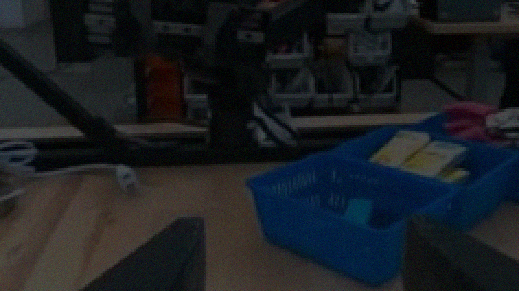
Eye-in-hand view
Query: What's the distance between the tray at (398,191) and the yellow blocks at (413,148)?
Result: 8.6 cm
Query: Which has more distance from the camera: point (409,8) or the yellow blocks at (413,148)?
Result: Point (409,8)
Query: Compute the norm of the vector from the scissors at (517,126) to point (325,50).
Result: 189.3 cm
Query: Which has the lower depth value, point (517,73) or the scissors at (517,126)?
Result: The scissors at (517,126)
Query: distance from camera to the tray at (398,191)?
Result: 58.6 cm
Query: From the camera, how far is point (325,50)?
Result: 250.9 cm
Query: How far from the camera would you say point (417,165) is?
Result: 62.2 cm
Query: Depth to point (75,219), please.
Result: 64.4 cm
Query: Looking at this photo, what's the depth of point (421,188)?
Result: 56.5 cm
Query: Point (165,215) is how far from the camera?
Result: 64.9 cm
